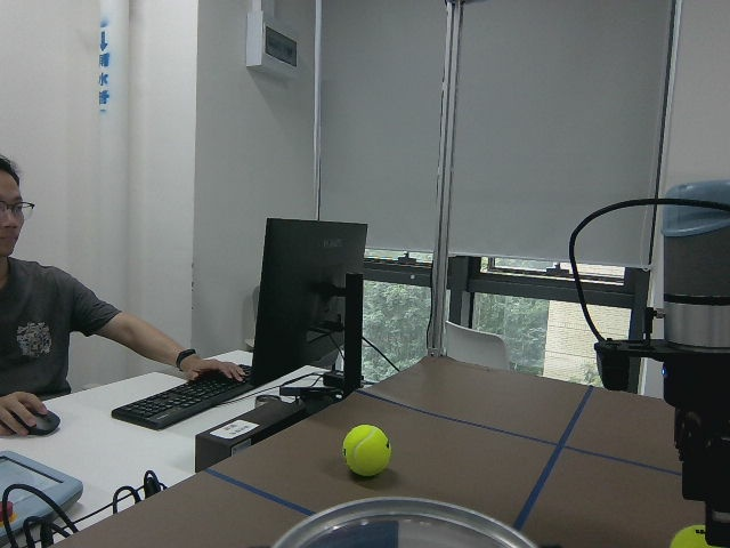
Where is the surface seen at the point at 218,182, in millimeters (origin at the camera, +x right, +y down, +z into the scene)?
(-655, -421, 2368)

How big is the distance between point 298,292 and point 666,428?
2.423 ft

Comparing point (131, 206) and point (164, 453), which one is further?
point (131, 206)

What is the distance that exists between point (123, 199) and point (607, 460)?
7.262 ft

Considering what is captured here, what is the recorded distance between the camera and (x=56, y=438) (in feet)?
3.356

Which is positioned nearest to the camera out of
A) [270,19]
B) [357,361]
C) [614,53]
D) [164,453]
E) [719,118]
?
[164,453]

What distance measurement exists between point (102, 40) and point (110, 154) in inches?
19.03

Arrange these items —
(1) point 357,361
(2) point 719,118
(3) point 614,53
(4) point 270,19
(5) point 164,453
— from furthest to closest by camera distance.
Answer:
(4) point 270,19
(3) point 614,53
(2) point 719,118
(1) point 357,361
(5) point 164,453

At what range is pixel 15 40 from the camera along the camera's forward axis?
6.833ft

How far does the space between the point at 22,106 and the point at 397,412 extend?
2.078m

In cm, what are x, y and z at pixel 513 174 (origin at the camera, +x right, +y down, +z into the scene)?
(70.1, -48.1, 249.5)

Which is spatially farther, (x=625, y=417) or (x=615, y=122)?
(x=615, y=122)

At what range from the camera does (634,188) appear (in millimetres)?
2281

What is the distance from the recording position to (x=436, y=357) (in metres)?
1.364

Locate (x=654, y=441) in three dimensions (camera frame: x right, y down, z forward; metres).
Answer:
(0.495, 0.282, 0.903)

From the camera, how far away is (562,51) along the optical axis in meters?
2.348

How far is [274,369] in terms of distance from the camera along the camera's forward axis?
3.400 feet

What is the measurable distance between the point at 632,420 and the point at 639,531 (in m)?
0.407

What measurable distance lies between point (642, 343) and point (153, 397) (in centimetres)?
106.1

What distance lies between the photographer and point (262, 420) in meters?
0.999

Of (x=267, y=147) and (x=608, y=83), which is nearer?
(x=608, y=83)

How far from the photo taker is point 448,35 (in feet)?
4.332

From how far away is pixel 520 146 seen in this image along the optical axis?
246.5 centimetres
